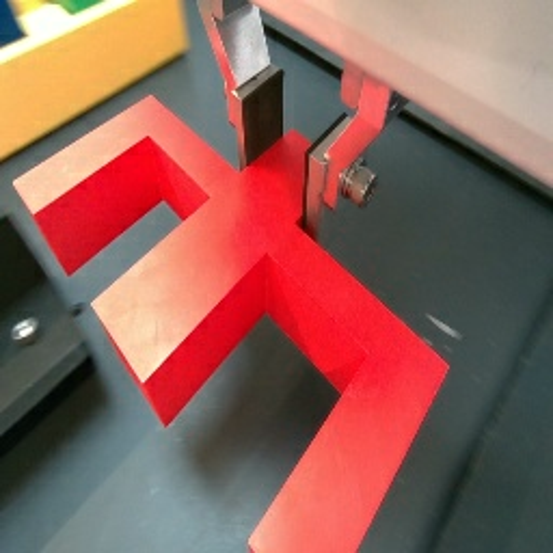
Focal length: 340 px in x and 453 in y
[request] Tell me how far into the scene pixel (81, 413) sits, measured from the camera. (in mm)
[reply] 178 mm
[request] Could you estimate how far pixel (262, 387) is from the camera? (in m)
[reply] 0.183 m
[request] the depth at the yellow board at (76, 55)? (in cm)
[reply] 28.0 cm
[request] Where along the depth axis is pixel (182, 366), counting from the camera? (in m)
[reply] 0.111 m
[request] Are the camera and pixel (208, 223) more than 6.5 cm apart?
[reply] Yes
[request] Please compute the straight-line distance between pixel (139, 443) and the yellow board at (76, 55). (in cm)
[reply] 25.0 cm
